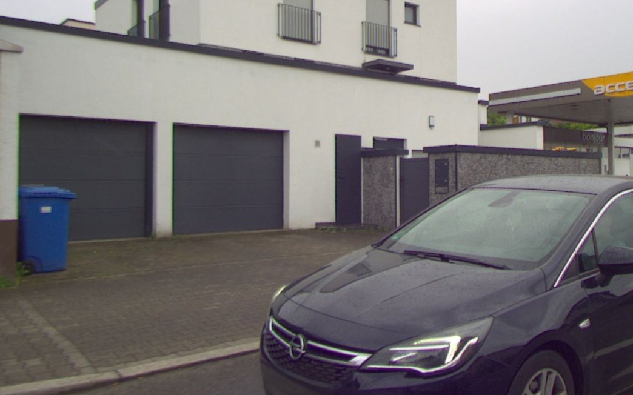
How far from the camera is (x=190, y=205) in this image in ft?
40.3

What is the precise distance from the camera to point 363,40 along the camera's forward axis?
67.3 ft

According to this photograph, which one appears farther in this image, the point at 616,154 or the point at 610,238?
the point at 616,154

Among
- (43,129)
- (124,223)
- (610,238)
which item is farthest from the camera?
(124,223)

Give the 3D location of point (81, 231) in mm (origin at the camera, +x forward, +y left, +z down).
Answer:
(11226, 4083, 563)

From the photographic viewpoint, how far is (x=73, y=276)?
25.9ft

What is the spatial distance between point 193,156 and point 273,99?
204cm

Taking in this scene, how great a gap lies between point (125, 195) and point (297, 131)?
3777 millimetres

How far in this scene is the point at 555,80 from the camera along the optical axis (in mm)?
24713

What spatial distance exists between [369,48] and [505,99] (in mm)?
9246

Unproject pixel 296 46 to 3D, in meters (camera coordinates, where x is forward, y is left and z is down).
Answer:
(19.06, 0.61, -4.60)

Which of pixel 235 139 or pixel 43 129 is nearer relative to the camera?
pixel 43 129

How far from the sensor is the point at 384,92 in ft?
48.1

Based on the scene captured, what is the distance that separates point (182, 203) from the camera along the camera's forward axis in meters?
12.2

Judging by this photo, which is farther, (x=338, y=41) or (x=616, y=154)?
(x=616, y=154)

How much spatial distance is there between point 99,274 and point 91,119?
4119 mm

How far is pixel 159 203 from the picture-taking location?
1170cm

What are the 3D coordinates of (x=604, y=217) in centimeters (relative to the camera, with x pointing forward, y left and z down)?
(395, -198, 13)

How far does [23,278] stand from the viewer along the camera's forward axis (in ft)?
25.3

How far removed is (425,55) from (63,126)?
14519 mm

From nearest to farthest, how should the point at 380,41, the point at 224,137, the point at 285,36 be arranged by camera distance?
1. the point at 224,137
2. the point at 285,36
3. the point at 380,41

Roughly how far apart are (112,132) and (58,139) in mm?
893

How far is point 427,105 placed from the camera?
50.8 ft
